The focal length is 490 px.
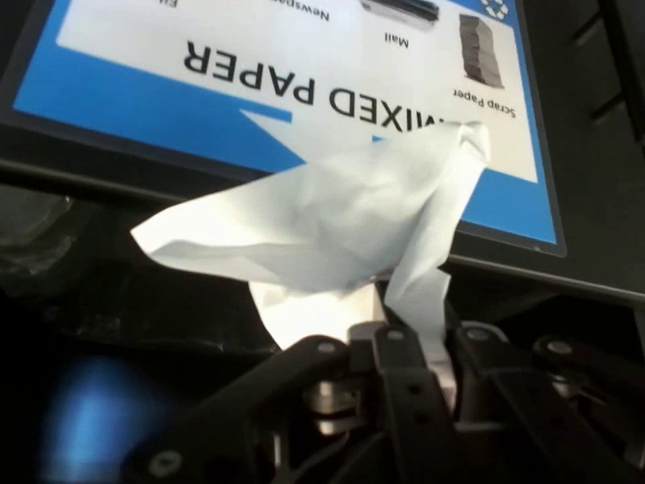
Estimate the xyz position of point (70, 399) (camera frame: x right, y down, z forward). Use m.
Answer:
(-0.306, 0.192, 0.596)

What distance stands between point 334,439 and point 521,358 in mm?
50

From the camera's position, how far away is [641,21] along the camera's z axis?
16.55 inches

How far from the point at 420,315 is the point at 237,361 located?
1.748 feet

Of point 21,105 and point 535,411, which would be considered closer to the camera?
point 535,411

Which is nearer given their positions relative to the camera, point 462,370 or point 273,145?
point 462,370

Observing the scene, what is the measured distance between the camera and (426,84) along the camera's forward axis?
0.29 meters

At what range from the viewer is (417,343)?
0.12 metres

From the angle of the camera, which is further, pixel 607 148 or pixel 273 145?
pixel 607 148

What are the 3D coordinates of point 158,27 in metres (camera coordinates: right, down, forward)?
(-0.080, -0.105, 0.241)

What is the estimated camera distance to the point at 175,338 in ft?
1.84

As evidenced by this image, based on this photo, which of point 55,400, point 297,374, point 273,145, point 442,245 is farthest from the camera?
point 55,400

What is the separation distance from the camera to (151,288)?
55.9 cm

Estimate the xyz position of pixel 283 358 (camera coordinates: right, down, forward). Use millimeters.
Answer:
(-9, 27, 115)

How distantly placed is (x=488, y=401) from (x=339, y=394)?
0.03 m

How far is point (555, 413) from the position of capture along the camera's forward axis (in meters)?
0.09

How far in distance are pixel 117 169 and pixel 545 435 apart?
0.19 metres

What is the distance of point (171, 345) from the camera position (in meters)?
0.56

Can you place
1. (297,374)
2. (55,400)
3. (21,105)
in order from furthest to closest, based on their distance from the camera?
(55,400)
(21,105)
(297,374)

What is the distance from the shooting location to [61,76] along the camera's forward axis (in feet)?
0.70

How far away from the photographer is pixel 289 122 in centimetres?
24.8

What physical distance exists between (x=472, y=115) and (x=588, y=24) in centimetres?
14.6

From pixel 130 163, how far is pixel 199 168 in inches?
1.13
